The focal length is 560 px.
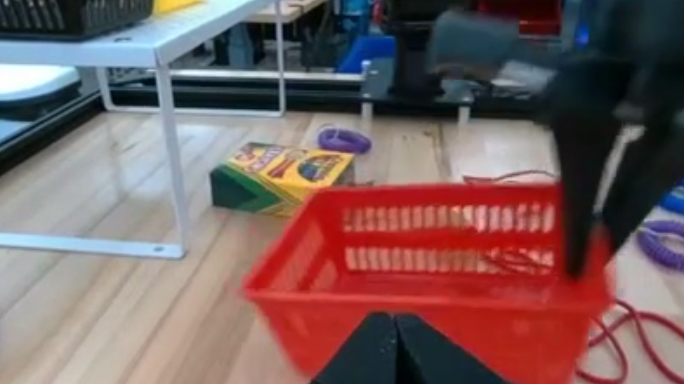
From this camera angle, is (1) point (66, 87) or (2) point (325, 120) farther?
(1) point (66, 87)

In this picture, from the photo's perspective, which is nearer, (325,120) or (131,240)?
(131,240)

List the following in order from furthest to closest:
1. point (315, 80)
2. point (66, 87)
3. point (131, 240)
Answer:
point (66, 87) → point (315, 80) → point (131, 240)

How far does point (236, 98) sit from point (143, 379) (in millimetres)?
448

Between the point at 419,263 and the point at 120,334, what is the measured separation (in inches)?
7.06

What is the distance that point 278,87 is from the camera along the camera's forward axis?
25.67 inches

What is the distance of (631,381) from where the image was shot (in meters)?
0.27

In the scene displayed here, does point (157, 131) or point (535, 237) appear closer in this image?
point (535, 237)

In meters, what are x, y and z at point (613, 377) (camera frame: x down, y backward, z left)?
(0.092, -0.269, -0.134)

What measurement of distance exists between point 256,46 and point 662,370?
2279 mm

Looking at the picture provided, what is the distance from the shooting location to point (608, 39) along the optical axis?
0.23 m

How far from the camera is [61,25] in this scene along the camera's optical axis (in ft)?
1.02

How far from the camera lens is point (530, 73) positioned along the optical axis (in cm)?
23.7

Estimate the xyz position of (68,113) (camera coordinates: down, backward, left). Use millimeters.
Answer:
(-82, -607, 292)

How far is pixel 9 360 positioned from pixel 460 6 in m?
0.50

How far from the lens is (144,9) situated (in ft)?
1.23

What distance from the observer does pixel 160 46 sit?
0.32 m

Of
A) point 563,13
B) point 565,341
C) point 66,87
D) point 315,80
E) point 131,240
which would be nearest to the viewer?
point 565,341

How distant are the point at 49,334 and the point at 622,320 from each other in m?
0.32

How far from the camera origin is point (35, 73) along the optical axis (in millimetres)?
1750

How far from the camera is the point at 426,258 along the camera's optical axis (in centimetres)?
34.7

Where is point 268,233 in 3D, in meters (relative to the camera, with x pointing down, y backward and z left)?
(0.031, -0.404, 0.053)

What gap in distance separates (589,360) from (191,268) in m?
0.24
